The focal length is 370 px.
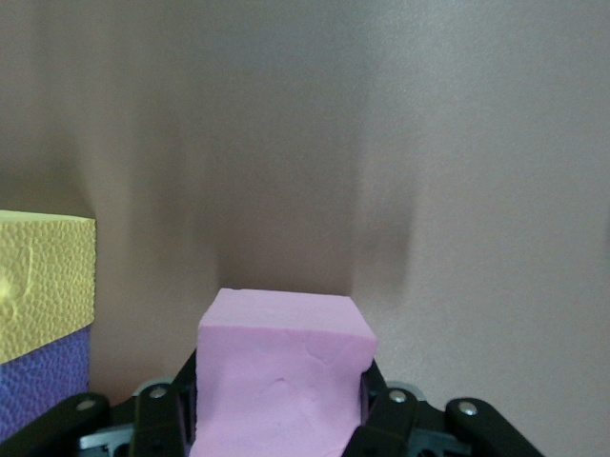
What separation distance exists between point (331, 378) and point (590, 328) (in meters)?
0.14

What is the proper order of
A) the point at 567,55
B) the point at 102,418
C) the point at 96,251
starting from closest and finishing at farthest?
the point at 102,418
the point at 567,55
the point at 96,251

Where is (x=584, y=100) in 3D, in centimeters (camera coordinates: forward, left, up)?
(17.5, -13.2, 6.3)

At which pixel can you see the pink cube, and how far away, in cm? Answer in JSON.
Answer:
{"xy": [282, 376], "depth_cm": 12.3}

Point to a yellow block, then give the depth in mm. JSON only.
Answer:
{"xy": [42, 282], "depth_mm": 166}

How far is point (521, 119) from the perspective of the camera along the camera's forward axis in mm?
178

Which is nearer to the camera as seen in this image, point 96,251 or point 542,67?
point 542,67

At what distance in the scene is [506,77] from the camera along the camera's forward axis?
17.7 cm

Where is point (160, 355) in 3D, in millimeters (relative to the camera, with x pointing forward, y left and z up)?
(202, 81, -68)

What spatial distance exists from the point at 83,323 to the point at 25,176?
87mm

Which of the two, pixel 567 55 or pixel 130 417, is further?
pixel 567 55

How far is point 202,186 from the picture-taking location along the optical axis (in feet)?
0.63

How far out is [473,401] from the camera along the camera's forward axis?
4.23 inches

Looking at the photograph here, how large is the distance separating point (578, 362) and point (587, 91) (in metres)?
0.13

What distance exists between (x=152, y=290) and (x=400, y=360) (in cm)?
13.8

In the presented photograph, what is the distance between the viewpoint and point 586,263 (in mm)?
180

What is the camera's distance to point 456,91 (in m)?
0.18

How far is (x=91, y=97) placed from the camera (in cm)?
19.5

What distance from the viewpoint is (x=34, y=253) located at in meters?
0.16
